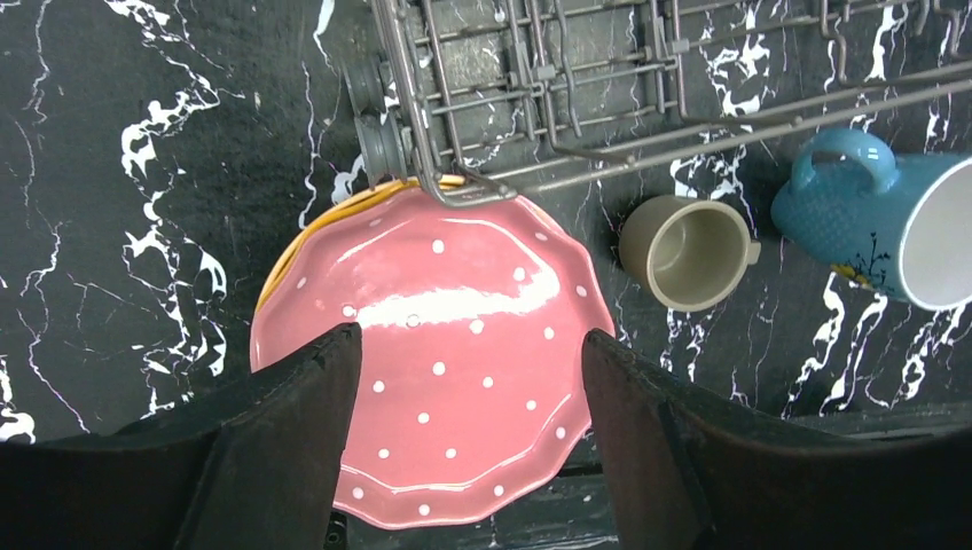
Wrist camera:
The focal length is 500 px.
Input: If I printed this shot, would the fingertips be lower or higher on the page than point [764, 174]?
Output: In the shot, the fingertips appear lower than point [764, 174].
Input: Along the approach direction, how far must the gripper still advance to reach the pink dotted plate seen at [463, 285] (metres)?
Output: About 0.087 metres, forward only.
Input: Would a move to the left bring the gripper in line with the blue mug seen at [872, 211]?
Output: no
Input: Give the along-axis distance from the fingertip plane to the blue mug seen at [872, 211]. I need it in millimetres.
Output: Around 113 millimetres forward.
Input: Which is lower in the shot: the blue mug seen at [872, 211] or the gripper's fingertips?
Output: In the shot, the gripper's fingertips appear lower than the blue mug seen at [872, 211].
